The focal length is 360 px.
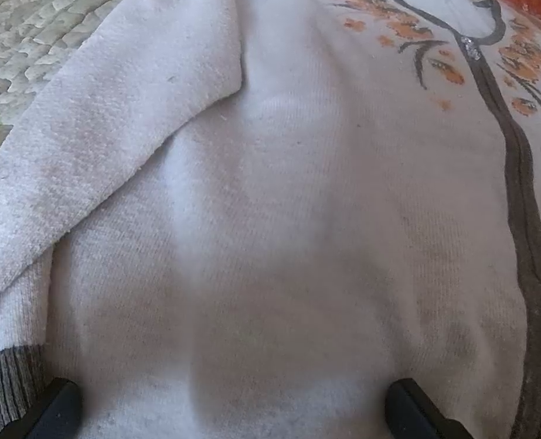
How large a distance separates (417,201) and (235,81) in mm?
106

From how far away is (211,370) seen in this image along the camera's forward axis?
0.103 m

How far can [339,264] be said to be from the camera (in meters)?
0.127

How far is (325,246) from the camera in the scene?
0.130 metres

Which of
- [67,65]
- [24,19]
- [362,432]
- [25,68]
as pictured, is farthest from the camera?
[24,19]

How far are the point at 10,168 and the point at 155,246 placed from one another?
77 mm

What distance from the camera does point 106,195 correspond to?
13.3cm

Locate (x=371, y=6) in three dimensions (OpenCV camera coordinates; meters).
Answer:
(0.092, -0.191, 0.273)

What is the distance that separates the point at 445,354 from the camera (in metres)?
0.110

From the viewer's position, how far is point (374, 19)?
256mm

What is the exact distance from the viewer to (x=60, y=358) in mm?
102

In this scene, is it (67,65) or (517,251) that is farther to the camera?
(67,65)

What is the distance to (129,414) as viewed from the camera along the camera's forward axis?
96 mm

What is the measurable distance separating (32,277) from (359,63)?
20.7cm

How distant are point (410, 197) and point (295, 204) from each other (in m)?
0.052

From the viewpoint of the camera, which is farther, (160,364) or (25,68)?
(25,68)

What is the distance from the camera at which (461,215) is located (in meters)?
0.143

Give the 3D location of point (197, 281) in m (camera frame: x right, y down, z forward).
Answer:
(-0.025, 0.021, 0.120)

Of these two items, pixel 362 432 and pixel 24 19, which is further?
pixel 24 19

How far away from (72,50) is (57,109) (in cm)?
9.8

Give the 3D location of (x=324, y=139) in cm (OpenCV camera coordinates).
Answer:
(2.4, -3.6, 15.8)

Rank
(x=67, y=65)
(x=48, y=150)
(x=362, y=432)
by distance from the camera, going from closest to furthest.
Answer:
(x=362, y=432) → (x=48, y=150) → (x=67, y=65)

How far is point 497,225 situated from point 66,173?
186 millimetres
